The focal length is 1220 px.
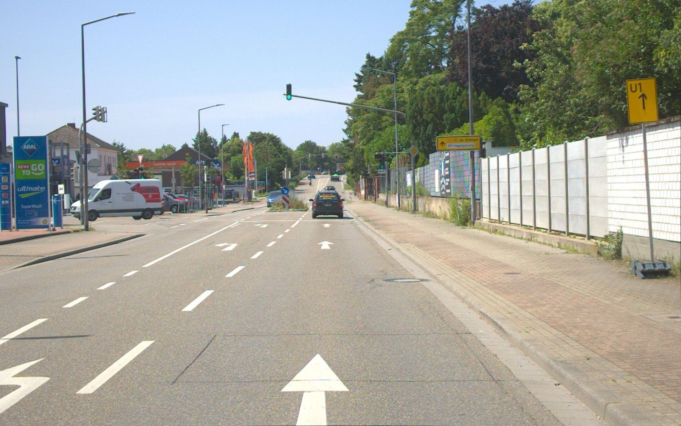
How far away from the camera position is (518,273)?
19560 mm

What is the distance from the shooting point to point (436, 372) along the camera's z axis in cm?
998

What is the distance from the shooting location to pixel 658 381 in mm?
8886

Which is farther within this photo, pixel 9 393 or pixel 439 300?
pixel 439 300

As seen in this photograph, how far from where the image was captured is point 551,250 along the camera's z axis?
25.4 m

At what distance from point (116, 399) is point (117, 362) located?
6.13 ft

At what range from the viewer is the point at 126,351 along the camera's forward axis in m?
11.4

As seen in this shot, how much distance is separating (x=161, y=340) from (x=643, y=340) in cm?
471

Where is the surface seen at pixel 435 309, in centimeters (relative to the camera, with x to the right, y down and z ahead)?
(119, 123, 1498)

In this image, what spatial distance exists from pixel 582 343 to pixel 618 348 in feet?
1.67

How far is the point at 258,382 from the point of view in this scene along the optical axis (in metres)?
9.55

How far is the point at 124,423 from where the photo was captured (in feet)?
25.8

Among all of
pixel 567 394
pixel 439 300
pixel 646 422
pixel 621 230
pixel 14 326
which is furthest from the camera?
pixel 621 230

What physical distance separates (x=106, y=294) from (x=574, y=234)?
12.5m

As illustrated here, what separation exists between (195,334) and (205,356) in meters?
1.62

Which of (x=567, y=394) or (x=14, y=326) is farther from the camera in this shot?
(x=14, y=326)

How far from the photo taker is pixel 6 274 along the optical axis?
2499cm

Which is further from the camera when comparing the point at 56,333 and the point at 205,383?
the point at 56,333

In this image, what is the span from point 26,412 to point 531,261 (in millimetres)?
14883

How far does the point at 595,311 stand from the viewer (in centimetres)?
1365

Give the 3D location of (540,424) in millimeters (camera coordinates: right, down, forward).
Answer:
(1297, 1370, 7783)

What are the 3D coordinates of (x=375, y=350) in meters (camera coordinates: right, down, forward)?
(0.35, 1.31, 11.30)

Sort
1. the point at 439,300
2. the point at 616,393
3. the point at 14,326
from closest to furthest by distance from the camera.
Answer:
the point at 616,393 → the point at 14,326 → the point at 439,300
